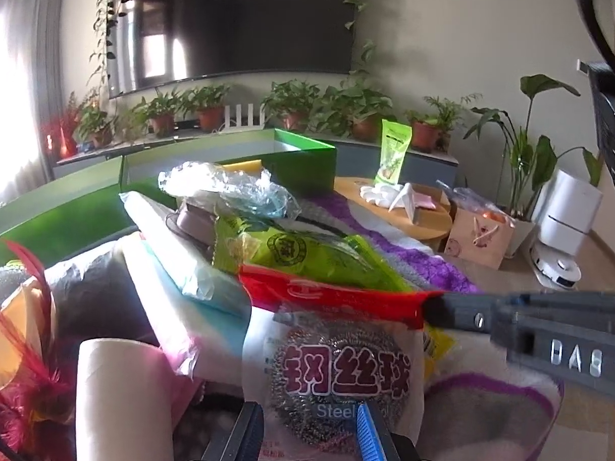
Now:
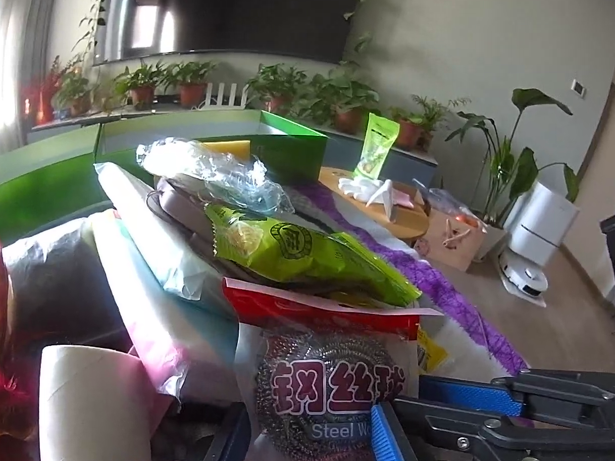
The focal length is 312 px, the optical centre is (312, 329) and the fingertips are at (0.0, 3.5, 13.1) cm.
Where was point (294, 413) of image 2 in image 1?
[302, 393]
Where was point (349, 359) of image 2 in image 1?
[354, 345]
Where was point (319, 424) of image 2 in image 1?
[324, 404]
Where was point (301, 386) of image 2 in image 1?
[309, 369]
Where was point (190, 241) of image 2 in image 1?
[205, 253]
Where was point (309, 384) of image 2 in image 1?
[316, 367]
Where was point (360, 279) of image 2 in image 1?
[350, 281]
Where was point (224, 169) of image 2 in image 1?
[236, 181]
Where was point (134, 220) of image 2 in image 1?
[156, 239]
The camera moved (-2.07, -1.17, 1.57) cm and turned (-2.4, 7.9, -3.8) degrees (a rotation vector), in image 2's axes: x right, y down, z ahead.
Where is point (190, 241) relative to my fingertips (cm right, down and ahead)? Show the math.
In image 1: (205, 253)
Lens distortion: large, but it has little effect on this depth
With the camera's turn undone = (205, 253) rotated by (2.4, -7.9, 3.8) degrees = (159, 225)
Disparity in x = 159 - 190 = -31 px
Pixels from centre = 159 - 312 = -153 px
Depth = (focal length * move right - pixels from centre * move ahead) / disparity = (312 * (-2.07) - (-153) * 1.57) / (-31) = (-645.84 - (-240.21)) / (-31) = -405.63 / (-31) = 13.1 cm
Right of the camera ~ -5.6 cm
Down from the camera ~ -4.0 cm
From the fingertips = (right, down, depth) - fingertips = (-5.6, -4.0, 13.1) - (0.0, 3.5, 13.1) = (-5.6, -7.5, 0.0) cm
Would the fingertips close on that exact spot? no
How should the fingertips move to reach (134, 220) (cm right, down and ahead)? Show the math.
In image 1: (156, 239)
Lens distortion: too large to triangulate
Estimated depth ~ 13.1 cm
Right of the camera ~ -8.9 cm
Down from the camera ~ -5.5 cm
From the fingertips = (right, down, depth) - fingertips = (-8.9, -5.5, 13.1) - (0.0, 3.5, 13.1) = (-8.9, -9.0, 0.0) cm
Would the fingertips close on that exact spot? no
